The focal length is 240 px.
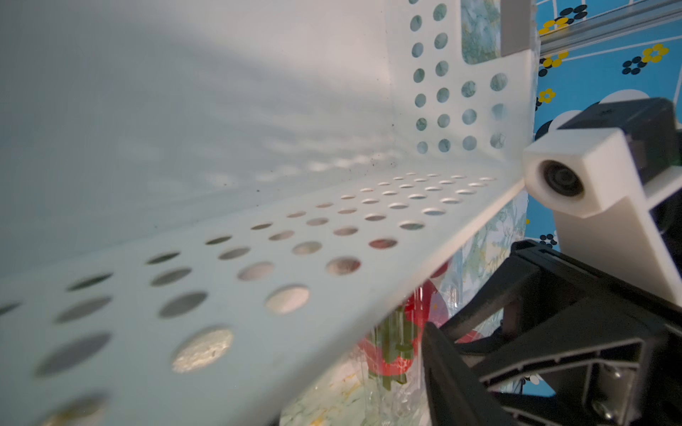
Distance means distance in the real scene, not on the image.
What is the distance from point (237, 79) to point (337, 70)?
0.058m

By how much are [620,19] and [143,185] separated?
818 mm

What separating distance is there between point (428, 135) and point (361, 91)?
0.177ft

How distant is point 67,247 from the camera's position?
0.073 metres

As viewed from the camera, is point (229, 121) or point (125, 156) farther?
point (229, 121)

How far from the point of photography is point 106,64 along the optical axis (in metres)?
0.075

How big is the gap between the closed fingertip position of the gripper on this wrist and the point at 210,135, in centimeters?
9.4

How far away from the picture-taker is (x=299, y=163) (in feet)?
0.412

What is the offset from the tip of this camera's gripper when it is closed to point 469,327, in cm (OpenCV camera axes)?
(6.8, 1.8, 4.3)

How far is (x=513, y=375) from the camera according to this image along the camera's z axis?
106 mm

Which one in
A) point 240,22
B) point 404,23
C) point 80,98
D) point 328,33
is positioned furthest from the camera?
point 404,23

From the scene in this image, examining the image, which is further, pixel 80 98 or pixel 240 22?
pixel 240 22

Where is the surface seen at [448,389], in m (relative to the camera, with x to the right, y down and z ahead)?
(0.028, 0.051, 0.069)

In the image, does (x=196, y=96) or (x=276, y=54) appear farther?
(x=276, y=54)

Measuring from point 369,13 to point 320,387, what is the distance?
220 millimetres

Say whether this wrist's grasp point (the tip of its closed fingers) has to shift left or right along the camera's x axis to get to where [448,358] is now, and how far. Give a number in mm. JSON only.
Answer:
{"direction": "right", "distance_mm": 30}

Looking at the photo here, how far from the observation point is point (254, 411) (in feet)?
0.126

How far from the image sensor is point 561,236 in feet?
0.476

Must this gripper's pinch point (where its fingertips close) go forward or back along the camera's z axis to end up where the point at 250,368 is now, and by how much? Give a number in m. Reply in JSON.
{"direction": "back", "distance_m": 0.052}

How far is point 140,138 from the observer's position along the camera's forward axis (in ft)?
0.268

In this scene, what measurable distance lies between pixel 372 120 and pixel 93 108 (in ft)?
0.422

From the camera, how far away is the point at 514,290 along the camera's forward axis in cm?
14.0

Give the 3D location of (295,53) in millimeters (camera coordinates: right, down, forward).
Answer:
(-28, -69, 118)

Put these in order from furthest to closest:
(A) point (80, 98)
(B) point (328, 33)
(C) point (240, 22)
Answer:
(B) point (328, 33)
(C) point (240, 22)
(A) point (80, 98)

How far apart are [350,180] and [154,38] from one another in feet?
0.341

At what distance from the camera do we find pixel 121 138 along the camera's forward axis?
0.257ft

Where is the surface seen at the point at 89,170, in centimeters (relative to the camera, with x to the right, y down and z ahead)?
(-8.2, -0.9, 7.4)
